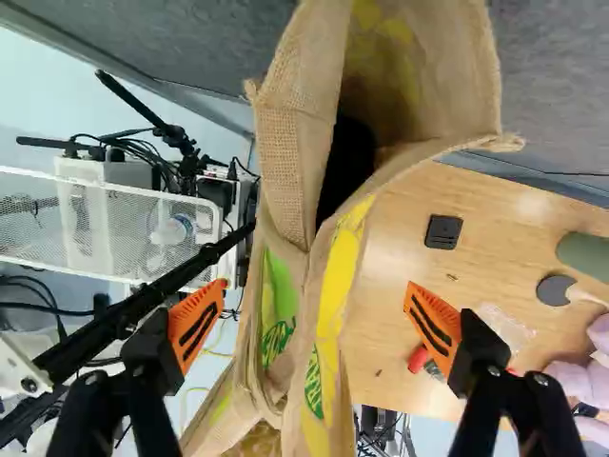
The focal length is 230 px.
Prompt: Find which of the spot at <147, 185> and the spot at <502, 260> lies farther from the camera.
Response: the spot at <147, 185>

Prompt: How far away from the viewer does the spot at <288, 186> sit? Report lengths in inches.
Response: 5.4 inches

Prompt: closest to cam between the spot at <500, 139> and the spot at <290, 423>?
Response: the spot at <500, 139>

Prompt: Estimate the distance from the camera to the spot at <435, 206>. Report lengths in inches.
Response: 17.1 inches

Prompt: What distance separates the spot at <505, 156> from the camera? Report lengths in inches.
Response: 16.4 inches

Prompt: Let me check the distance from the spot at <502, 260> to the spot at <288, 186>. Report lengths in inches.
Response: 20.3 inches

